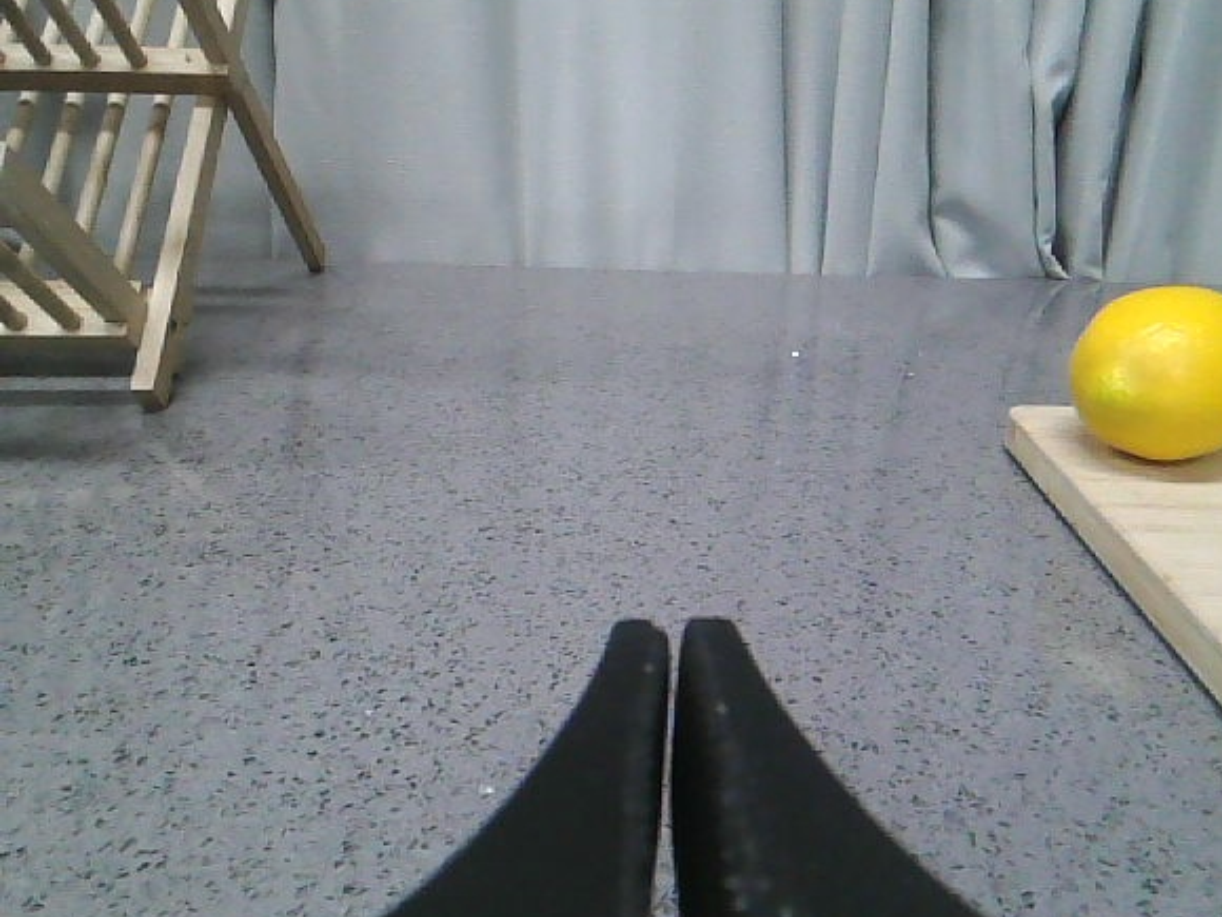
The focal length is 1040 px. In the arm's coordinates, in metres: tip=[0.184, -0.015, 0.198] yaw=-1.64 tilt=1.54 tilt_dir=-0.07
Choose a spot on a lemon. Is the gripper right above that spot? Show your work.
Lemon: pixel (1174, 369)
Spot straight below the gripper: below the image
Gap right in the image ≈ 0.177 m
Gap up in the image ≈ 0.240 m
Image right, in the arm's axes = (cos(yaw), sin(yaw)) = (cos(-1.64), sin(-1.64)) = (-0.069, -0.998)
Image up, in the arm's axes = (-sin(yaw), cos(yaw)) = (0.998, -0.069)
Move = gap right × image right + gap up × image up = 0.177 × (-0.069, -0.998) + 0.240 × (0.998, -0.069) = (0.227, -0.193) m
Target = tip + move = (0.184, -0.015) + (0.227, -0.193) = (0.411, -0.208) m
Distance to move = √(0.227² + (-0.193)²) = 0.298 m
Lined up (within 0.02 m)? 0.298 ≥ 0.02, so no
